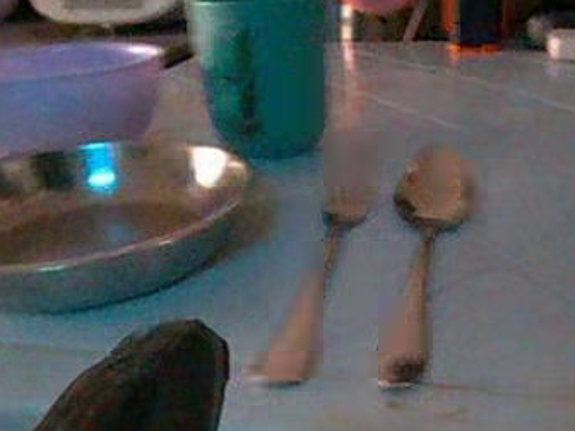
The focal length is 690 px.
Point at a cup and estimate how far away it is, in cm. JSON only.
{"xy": [259, 41], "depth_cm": 37.6}
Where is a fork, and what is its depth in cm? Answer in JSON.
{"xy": [293, 356], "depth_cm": 23.6}
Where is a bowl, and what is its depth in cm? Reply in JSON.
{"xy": [53, 96], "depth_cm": 37.2}
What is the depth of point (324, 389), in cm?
22.0
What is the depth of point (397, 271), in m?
0.29
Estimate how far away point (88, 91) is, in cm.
37.8
